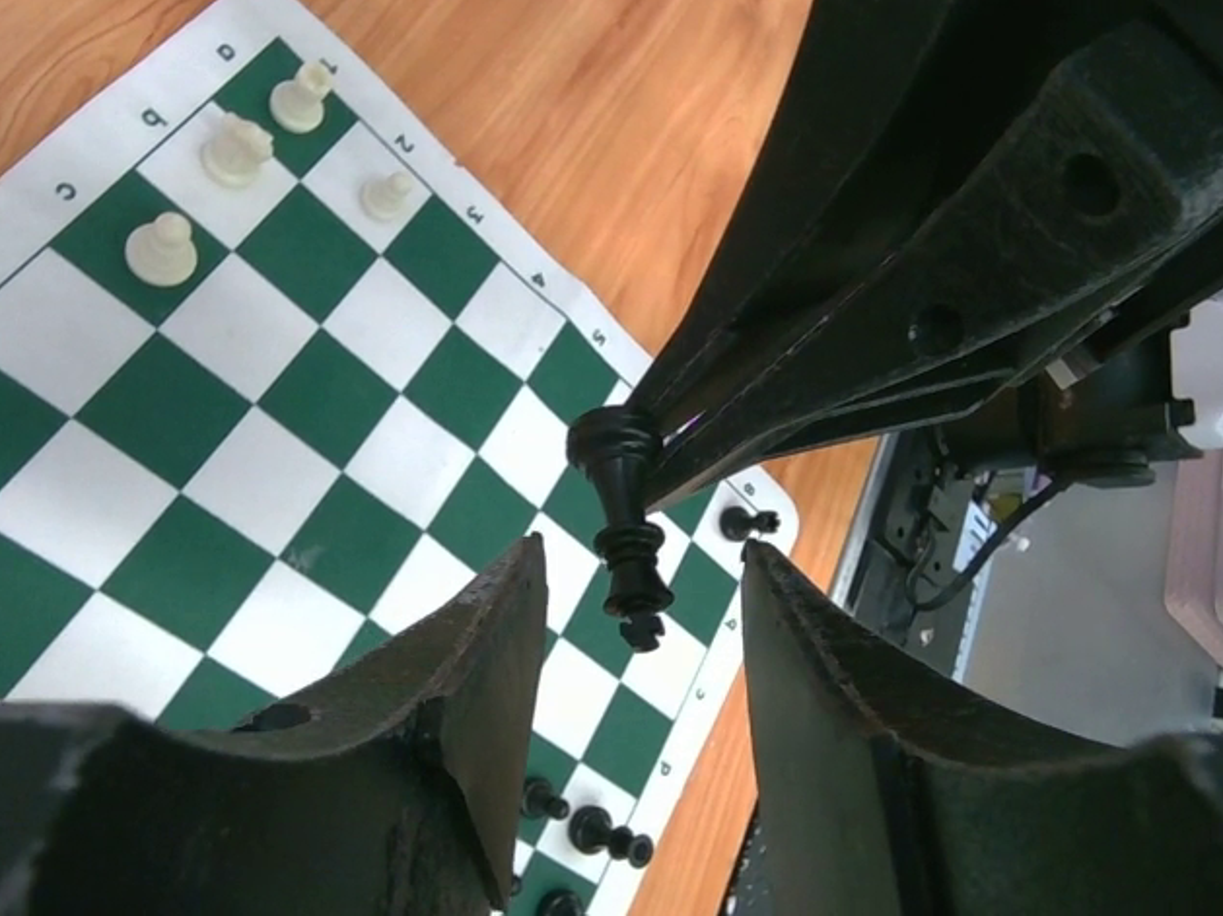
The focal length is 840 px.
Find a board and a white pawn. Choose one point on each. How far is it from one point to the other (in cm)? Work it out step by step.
Board: pixel (164, 489), depth ≈ 26.4 cm
White pawn: pixel (158, 244), depth ≈ 26.1 cm
Offset across the image ≈ 7.7 cm
Depth offset = 26.4 - 26.1 = 0.3 cm
Total distance = sqrt(offset across the image^2 + depth offset^2) = sqrt(7.7^2 + 0.3^2) = 7.7 cm
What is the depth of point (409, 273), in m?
0.322
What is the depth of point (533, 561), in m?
0.137
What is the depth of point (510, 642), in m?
0.103
